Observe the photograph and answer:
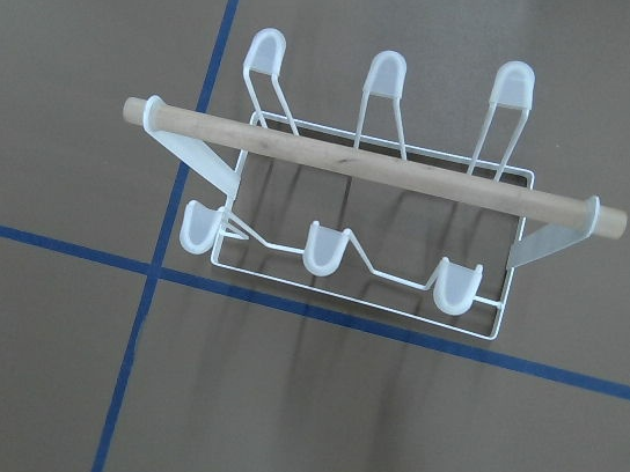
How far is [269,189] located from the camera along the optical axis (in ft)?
1.44

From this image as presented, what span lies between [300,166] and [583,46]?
0.24 meters

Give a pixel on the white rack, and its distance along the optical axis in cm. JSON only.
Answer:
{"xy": [378, 164], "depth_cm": 25.3}

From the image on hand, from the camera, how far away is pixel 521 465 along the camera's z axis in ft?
1.27

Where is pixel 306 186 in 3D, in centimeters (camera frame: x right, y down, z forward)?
(-0.7, -4.0, 43.4)

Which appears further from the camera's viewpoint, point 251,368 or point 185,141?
point 251,368

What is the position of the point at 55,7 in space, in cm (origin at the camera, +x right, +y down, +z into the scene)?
(-23.9, -21.0, 49.1)

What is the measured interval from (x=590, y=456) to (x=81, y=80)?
0.51m

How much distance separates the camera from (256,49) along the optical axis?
28.7 centimetres

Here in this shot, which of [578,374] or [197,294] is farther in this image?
[197,294]

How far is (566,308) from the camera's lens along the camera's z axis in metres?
0.40

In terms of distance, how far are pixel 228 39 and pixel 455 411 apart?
356 mm

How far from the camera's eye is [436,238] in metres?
0.42

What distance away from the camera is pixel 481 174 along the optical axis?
0.42 m

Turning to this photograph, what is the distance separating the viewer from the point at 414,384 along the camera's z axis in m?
0.41

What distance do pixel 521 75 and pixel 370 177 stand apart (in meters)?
0.09

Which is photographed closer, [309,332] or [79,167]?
[309,332]

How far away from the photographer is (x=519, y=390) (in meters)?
0.40
